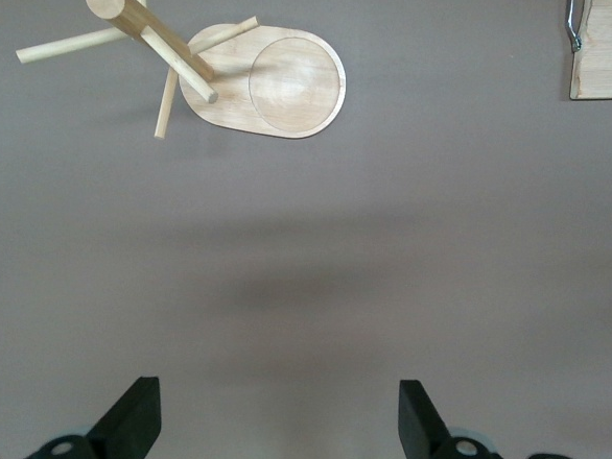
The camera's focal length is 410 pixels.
(1) Quick one: how much further out is the spot at pixel (582, 435) than the spot at pixel (6, 26)? Report lengths in cm.
Solution: 16.5 cm
(2) How far is the spot at pixel (584, 311) from me, looking through this camera? Report lengths in cm.
Solution: 62.3 cm
(3) Give the range difference of the spot at pixel (249, 430) relative to the spot at pixel (205, 122). Report lengths in cm.
Solution: 11.1 cm
(4) Work out how far the spot at pixel (538, 331) is from the camera's viewpoint. Report lengths in cm.
Solution: 62.8 cm
(5) How far is the spot at pixel (599, 248) from where the picture was taken? Report lengths in cm.
Solution: 60.1 cm
(6) If you measured straight from the spot at pixel (538, 331) to the spot at pixel (249, 430) with a ruler, what would you get? Report lengths in cm.
Solution: 48.8 cm
(7) From the spot at pixel (582, 435), how far is the spot at pixel (599, 248)? Report lengths in cm.
Solution: 33.0 cm
(8) Based on this photo, what's the distance between the spot at pixel (6, 26) and the spot at pixel (584, 311)? Report lengths in cm.
Solution: 90.3 cm
